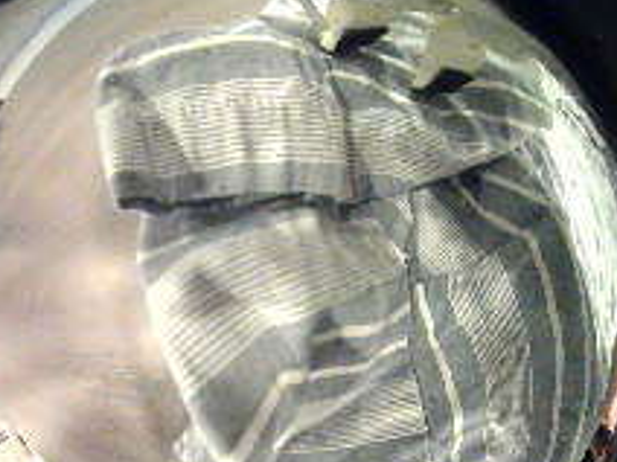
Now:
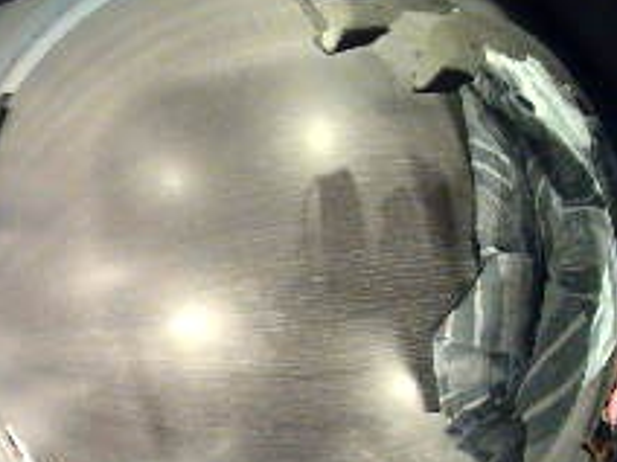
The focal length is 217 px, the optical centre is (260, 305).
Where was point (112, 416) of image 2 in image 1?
[113, 447]
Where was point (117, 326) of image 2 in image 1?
[108, 381]
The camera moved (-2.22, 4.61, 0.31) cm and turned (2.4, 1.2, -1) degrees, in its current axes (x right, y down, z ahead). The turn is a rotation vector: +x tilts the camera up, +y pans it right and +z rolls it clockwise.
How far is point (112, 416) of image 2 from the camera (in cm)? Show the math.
In image 1: (113, 447)
Lens distortion: too large to triangulate
Depth by eye ≈ 14.4 cm
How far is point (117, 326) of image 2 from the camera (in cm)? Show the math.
In image 1: (108, 381)
Lens distortion: too large to triangulate
Depth by eye ≈ 12.8 cm
